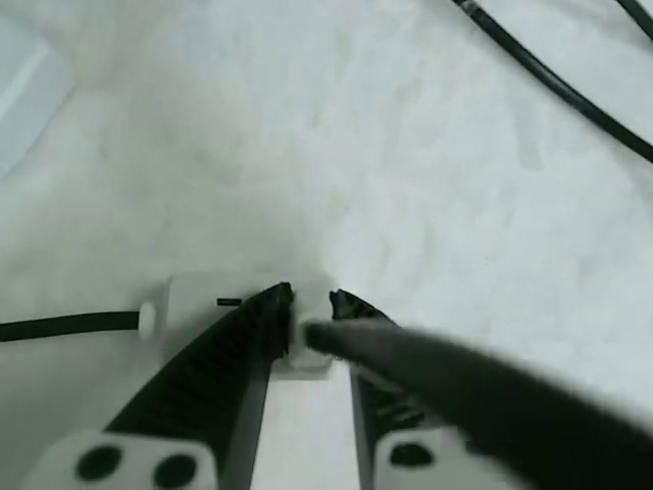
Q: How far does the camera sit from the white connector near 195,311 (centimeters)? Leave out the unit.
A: 13.7
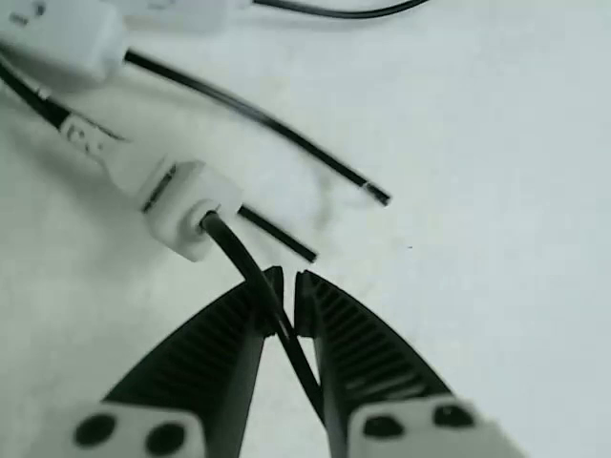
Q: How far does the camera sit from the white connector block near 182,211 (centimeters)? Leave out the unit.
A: 15.6
